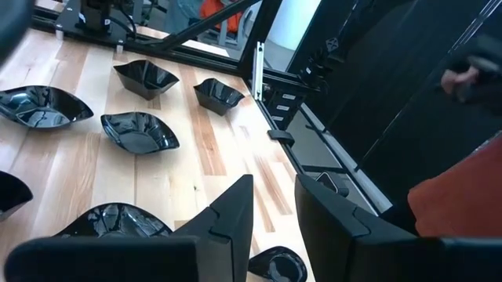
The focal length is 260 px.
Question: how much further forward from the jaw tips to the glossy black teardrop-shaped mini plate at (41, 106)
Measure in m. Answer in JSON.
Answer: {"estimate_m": 0.234}

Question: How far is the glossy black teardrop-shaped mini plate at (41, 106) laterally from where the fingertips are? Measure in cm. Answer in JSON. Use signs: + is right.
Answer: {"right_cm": -29.3}

